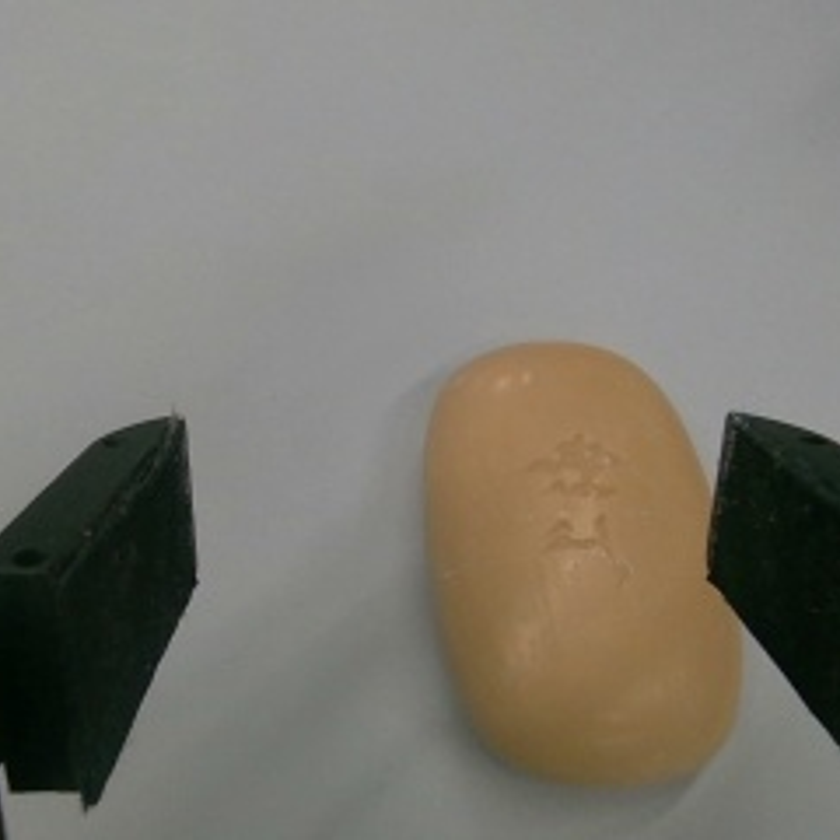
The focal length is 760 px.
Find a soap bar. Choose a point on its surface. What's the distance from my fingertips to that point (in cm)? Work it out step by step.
Where the fingertips would meet: at (439, 470), depth ≈ 11.4 cm
Soap bar: at (579, 565), depth ≈ 13.5 cm
Forward = object depth − fingertip depth = 13.5 − 11.4 = 2.1 cm
Right of the fingertips ≈ 2.7 cm
Down from the fingertips ≈ 1.8 cm
Distance = √(forward² + right² + down²) = √(2.1² + 2.7² + 1.8²) = 3.9 cm
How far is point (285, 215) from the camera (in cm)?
21.8
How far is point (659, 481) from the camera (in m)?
0.144
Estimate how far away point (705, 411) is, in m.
0.181
